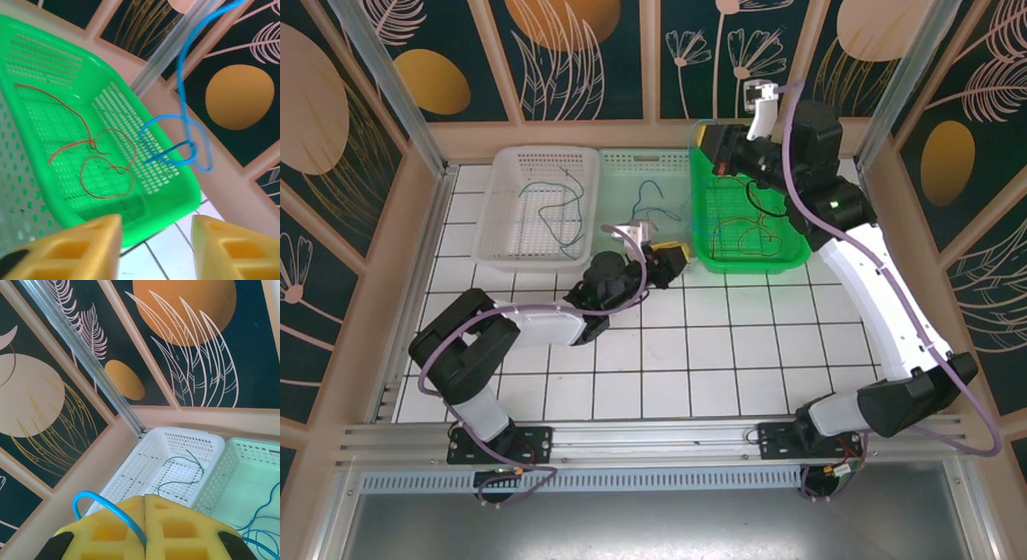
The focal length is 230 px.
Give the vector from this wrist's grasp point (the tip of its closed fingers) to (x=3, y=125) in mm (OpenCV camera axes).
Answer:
(-154, -50, 162)

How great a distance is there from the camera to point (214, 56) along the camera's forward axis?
2.122ft

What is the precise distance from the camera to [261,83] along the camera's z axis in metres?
0.575

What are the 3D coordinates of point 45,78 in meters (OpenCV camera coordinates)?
(-0.179, -0.117, 0.447)

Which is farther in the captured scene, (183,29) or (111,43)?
(183,29)

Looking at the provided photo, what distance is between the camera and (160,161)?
41.3cm

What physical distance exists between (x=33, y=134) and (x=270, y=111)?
55.0cm

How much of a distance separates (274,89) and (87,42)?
0.471m

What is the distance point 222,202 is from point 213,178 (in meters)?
0.069

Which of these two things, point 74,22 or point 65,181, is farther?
point 74,22

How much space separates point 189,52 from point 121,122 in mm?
375

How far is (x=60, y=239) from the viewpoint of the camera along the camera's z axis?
0.238 feet

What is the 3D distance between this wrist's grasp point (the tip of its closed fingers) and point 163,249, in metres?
0.307

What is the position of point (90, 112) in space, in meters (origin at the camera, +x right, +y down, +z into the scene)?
(-0.106, -0.059, 0.499)

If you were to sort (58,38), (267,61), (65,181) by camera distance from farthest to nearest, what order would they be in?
1. (267,61)
2. (58,38)
3. (65,181)

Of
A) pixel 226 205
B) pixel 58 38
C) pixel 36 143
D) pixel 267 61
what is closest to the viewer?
pixel 36 143

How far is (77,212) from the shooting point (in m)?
0.309

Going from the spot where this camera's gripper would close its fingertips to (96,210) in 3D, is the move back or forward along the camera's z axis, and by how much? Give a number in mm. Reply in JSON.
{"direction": "forward", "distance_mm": 238}

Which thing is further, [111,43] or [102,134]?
[111,43]

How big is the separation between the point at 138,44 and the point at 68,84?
0.263 m

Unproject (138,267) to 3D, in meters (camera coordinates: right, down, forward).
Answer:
(-0.002, 0.174, 0.312)

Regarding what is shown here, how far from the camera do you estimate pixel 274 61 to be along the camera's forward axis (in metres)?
0.558

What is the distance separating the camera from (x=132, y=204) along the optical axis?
1.271ft

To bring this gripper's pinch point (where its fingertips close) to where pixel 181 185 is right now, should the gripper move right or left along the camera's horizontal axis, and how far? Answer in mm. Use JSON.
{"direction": "right", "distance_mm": 63}

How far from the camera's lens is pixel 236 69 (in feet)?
2.006

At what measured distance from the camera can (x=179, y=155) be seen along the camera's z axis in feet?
1.329

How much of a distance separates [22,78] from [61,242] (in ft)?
1.357
